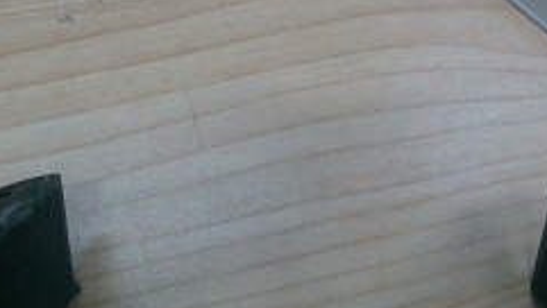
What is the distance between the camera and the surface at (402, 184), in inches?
Roughly 4.2 inches.

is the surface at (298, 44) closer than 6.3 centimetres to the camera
No.

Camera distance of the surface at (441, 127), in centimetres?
Roughly 11.4 centimetres.

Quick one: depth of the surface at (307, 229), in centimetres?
Roughly 10.1 centimetres.

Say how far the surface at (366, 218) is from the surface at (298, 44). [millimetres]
Roughly 48 millimetres.

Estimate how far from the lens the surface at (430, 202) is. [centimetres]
Roughly 10.5 centimetres.

